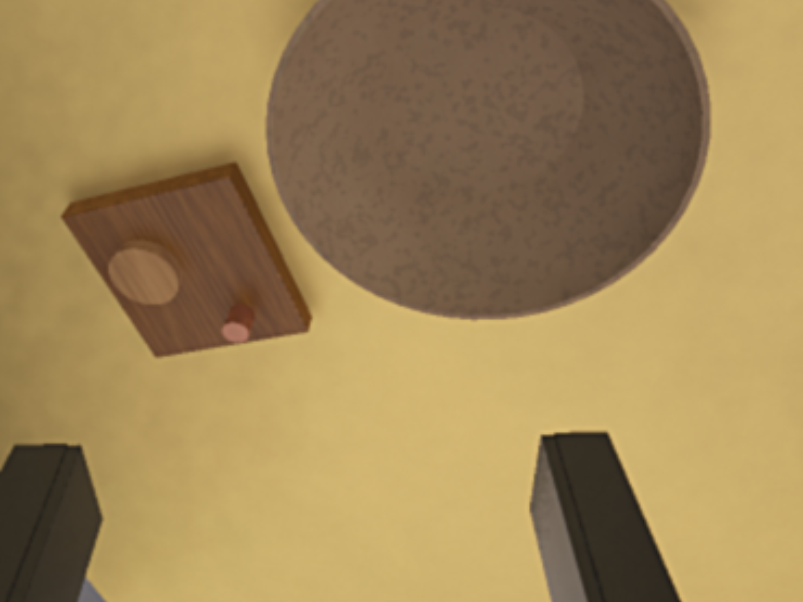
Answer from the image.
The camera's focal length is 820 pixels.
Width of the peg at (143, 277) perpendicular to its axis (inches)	1.3in
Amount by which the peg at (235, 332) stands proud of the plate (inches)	0.5in
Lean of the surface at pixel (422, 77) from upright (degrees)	90°
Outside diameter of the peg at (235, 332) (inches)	0.5in
